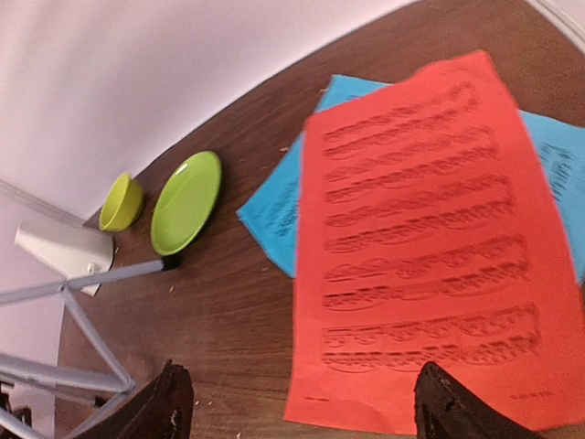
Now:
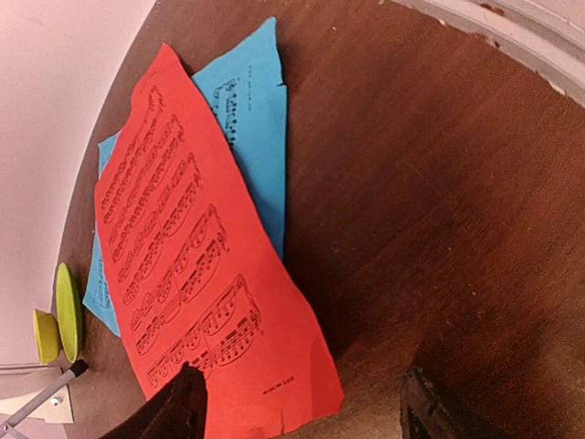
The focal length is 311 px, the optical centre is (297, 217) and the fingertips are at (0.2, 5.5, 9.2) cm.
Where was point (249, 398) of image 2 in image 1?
[492, 397]
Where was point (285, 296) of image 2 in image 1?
[574, 338]
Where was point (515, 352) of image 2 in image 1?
out of view
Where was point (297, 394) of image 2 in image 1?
[552, 407]
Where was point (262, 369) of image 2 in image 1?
[520, 380]
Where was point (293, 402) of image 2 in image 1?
[544, 412]
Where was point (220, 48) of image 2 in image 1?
[549, 109]
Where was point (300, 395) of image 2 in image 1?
[555, 408]
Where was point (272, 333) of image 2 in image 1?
[546, 358]
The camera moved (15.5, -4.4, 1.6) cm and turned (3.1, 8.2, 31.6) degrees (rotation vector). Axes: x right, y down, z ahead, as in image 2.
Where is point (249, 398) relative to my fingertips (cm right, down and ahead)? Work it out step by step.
In image 1: (492, 397)
Lens distortion: too large to triangulate
Depth by eye ~ 13.3 cm
Right of the camera ~ -2.3 cm
Down from the camera ~ 8.8 cm
Offset = (right, down, depth) - fingertips = (-2.3, 8.8, 13.3) - (0.2, 5.5, 9.2) = (-2.5, 3.3, 4.1) cm
Would the fingertips close on that exact spot? no
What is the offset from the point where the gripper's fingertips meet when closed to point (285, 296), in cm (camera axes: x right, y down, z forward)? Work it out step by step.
In image 1: (574, 338)
Lens distortion: too large to triangulate
Depth by eye ~ 12.3 cm
Right of the camera = (x - centre x) * depth / focal length = (285 - 297) * 12.3 / 311 = -0.5 cm
Down from the camera = (y - centre y) * depth / focal length = (296 - 217) * 12.3 / 311 = 3.1 cm
Offset = (right, down, depth) - fingertips = (-0.5, 3.1, 12.3) - (0.2, 5.5, 9.2) = (-0.7, -2.4, 3.1) cm
Would the fingertips close on that exact spot? no
